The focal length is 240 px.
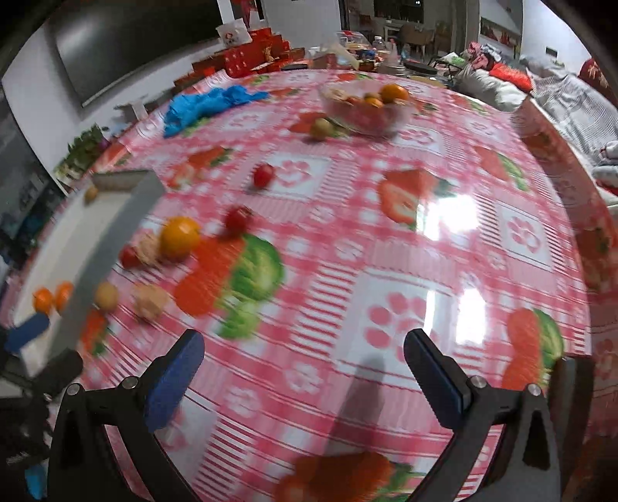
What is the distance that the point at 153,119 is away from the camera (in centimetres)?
36.0

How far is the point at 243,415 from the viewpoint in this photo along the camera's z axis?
11.8 centimetres

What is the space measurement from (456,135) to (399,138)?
105 millimetres

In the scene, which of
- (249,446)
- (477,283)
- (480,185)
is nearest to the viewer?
(249,446)

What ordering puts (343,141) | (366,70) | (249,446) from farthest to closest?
(366,70) > (343,141) > (249,446)

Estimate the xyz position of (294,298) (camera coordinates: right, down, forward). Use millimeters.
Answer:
(-5, 23, 155)

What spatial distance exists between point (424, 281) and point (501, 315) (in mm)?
71

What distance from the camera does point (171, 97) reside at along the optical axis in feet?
4.500

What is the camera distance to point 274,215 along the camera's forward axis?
0.196 metres

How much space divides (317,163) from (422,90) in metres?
0.364

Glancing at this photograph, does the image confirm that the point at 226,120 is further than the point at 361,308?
Yes

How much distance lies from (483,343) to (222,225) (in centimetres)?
22.6

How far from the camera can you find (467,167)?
0.210m

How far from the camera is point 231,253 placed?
0.181m

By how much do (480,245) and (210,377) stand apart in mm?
227

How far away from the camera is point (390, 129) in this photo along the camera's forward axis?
9.25 inches

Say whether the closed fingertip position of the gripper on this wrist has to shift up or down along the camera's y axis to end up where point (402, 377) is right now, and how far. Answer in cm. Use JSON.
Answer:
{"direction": "down", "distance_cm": 3.0}

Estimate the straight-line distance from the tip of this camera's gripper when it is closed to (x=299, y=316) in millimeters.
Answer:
19

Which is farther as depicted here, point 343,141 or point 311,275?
point 343,141

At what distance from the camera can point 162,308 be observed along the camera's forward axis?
0.497ft

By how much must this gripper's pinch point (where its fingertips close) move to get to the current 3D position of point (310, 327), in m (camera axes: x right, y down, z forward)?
(0.004, 0.003, 0.015)

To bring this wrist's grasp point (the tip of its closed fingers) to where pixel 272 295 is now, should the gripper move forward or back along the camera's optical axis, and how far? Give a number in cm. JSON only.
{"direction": "forward", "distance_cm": 2.9}

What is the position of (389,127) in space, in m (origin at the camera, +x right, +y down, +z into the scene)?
(0.102, -0.162, 0.233)

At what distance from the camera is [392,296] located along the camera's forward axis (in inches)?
5.77

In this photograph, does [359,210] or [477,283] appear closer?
[477,283]

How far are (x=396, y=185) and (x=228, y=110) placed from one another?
343mm

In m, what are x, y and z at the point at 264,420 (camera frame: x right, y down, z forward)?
(-0.022, 0.091, 0.116)
